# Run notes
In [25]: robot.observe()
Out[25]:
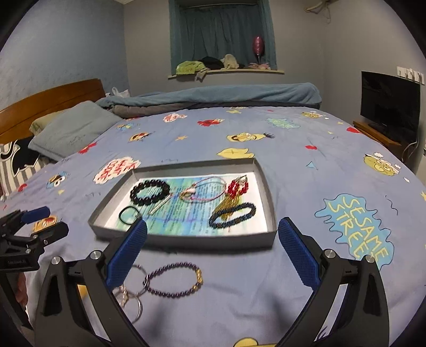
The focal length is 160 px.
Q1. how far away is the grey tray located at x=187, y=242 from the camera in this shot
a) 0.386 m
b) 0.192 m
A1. b)

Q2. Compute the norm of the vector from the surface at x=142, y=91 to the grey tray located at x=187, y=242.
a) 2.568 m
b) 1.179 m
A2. a)

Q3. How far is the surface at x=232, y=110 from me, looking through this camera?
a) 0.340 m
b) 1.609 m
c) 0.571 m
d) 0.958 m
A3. d)

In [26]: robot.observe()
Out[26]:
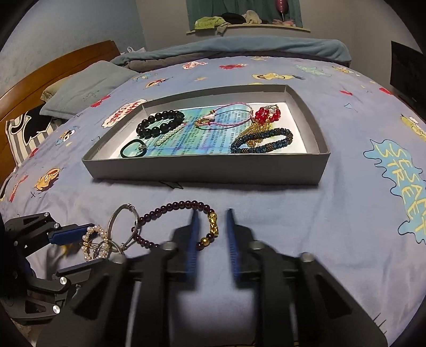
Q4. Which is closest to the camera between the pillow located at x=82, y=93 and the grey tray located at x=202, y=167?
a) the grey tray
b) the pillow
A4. a)

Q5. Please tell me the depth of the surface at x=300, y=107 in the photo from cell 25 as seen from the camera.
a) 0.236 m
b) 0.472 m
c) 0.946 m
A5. c)

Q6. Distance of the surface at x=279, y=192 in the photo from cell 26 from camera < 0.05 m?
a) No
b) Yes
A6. a)

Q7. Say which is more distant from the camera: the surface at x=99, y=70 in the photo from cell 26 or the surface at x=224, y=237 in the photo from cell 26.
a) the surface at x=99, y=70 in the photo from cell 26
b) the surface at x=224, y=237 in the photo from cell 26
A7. a)

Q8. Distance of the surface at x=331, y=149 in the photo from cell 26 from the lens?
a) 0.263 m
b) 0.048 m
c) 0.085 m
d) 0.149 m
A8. d)

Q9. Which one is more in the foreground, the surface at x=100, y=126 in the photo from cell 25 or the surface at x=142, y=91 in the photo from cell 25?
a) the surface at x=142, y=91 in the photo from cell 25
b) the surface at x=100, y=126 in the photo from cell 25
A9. b)

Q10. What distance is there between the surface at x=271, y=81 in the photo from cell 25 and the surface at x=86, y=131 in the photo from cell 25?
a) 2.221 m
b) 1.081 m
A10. a)

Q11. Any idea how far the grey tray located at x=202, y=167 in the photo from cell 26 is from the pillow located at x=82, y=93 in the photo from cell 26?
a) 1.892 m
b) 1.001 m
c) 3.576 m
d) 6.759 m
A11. b)

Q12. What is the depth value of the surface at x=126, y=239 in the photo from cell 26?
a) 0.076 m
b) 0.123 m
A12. b)

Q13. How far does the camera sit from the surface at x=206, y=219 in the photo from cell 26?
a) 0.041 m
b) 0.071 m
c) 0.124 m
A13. c)

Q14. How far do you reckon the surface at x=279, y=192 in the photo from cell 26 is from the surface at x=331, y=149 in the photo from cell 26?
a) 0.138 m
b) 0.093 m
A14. b)

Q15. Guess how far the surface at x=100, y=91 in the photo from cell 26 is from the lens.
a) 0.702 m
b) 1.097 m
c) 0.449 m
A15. a)

